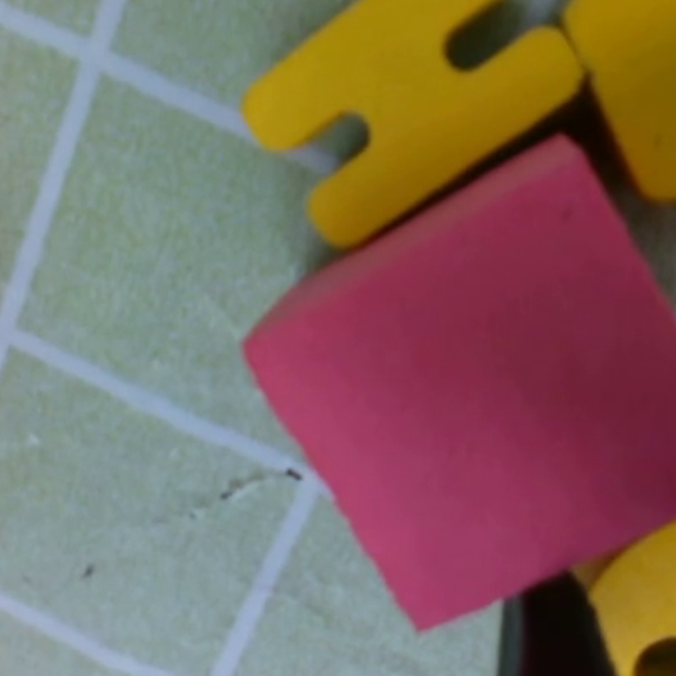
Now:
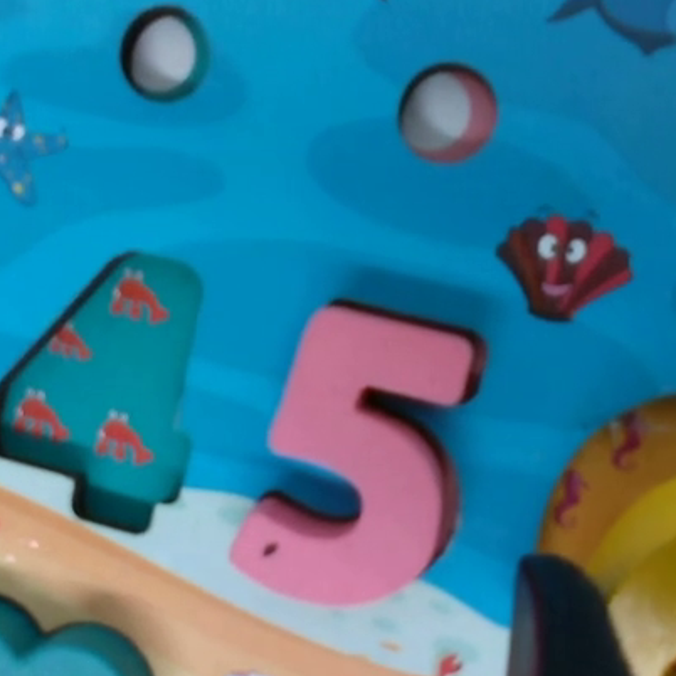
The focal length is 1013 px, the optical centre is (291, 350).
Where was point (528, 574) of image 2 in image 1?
on the gripper
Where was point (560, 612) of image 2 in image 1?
on the gripper
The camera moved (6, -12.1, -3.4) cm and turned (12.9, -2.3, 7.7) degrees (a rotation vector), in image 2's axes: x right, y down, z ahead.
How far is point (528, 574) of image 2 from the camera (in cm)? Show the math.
Match in image 1: it moves with the camera, so can't triangulate
Depth ~ 10.8 cm
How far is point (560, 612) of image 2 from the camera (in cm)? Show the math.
Match in image 1: it moves with the camera, so can't triangulate
Depth ~ 9.7 cm
